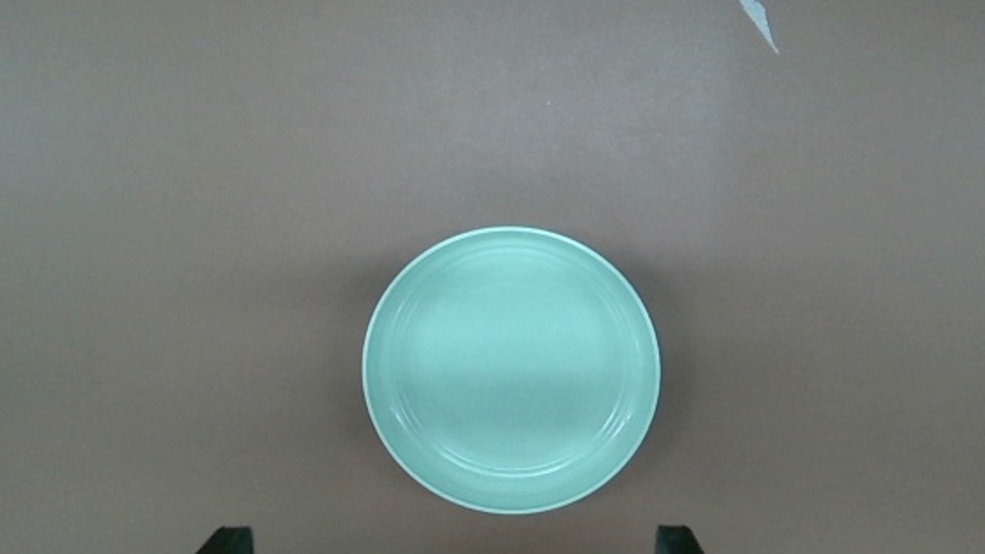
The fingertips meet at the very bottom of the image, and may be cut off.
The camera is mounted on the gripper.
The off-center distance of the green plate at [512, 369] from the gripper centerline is 0.019m to the right.
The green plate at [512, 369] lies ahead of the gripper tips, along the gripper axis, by 0.311m.
